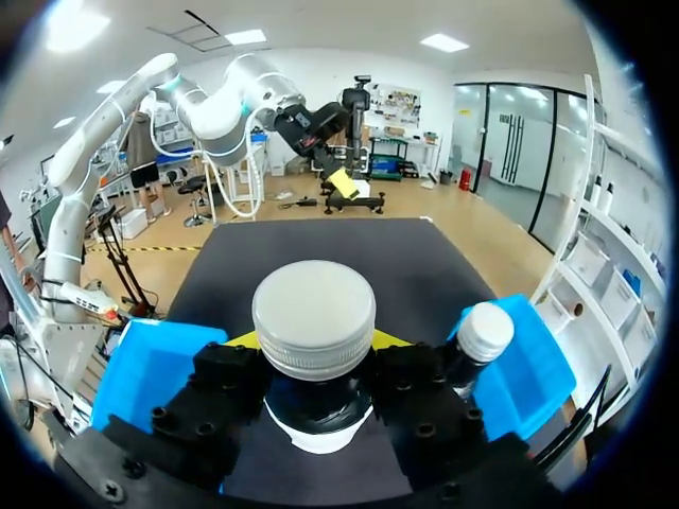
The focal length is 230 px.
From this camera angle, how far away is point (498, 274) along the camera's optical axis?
5.410 ft

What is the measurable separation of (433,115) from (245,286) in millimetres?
4879

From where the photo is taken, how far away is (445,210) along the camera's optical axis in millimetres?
2744

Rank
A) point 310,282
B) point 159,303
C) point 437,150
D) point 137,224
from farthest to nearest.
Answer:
point 437,150
point 137,224
point 159,303
point 310,282

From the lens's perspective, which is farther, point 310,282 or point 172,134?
point 172,134

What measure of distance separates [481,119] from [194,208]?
4887mm

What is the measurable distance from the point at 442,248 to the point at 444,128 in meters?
4.664

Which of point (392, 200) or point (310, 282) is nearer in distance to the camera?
point (310, 282)

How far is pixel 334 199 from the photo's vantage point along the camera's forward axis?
2.432 m

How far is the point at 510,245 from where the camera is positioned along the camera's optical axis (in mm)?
2067

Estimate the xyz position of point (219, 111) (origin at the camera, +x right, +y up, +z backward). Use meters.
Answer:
(-0.197, 0.249, -0.318)

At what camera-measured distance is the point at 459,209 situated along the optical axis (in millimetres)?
2823

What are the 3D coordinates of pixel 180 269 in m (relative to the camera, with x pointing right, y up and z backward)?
(-1.185, -0.174, -1.535)

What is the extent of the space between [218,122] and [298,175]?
11.564 feet

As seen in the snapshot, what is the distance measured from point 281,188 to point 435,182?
104.18 inches

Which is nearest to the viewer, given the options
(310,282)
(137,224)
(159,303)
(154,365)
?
(310,282)

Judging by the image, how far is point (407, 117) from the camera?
3.677 meters

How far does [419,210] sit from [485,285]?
247.0 centimetres

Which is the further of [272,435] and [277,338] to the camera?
[272,435]

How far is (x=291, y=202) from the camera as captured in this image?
2719 mm

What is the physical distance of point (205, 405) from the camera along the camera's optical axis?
51 mm

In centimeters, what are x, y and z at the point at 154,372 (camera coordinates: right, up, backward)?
(-26.0, -18.7, -22.2)

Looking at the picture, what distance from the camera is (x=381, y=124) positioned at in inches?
147.65
